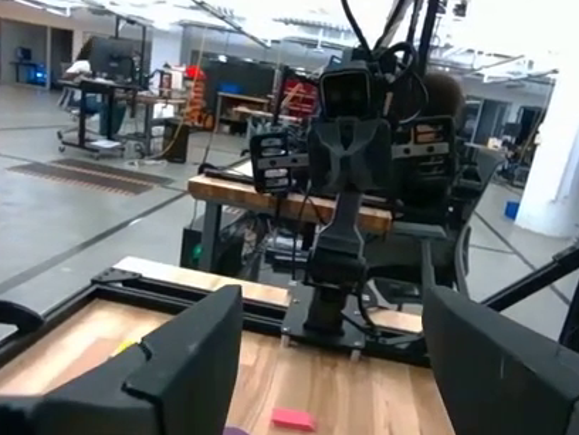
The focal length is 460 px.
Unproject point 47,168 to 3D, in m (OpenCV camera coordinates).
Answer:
(-2.570, -0.518, 4.929)

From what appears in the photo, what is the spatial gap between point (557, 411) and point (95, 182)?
16.538 ft

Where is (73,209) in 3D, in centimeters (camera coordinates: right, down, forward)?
(-179.1, -6.3, 383.4)

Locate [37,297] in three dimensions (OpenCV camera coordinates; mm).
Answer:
(-1329, 424, 2430)

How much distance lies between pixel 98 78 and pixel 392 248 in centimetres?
499.6

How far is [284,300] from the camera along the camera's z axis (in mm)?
812

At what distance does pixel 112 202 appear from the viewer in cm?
415.5

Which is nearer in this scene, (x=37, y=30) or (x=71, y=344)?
(x=71, y=344)

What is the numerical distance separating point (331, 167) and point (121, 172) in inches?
201.49

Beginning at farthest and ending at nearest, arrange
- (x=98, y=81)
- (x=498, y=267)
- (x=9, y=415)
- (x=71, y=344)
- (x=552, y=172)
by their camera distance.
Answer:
(x=98, y=81) → (x=552, y=172) → (x=498, y=267) → (x=71, y=344) → (x=9, y=415)

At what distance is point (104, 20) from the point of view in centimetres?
553.4

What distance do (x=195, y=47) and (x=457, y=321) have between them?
229.38 inches

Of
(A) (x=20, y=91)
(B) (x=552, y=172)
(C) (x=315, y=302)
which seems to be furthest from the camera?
(A) (x=20, y=91)

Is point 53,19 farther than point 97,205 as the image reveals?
Yes

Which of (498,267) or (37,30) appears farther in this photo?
(37,30)

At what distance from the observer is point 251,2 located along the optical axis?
5124 millimetres

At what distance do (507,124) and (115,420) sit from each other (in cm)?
586.9

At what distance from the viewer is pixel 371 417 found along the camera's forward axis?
559mm

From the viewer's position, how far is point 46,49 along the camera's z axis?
5.684 meters

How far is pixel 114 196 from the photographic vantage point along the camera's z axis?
4.349m

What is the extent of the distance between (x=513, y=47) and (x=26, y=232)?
4842 millimetres

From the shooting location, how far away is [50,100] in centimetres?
606.1

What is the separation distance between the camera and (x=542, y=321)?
2870mm
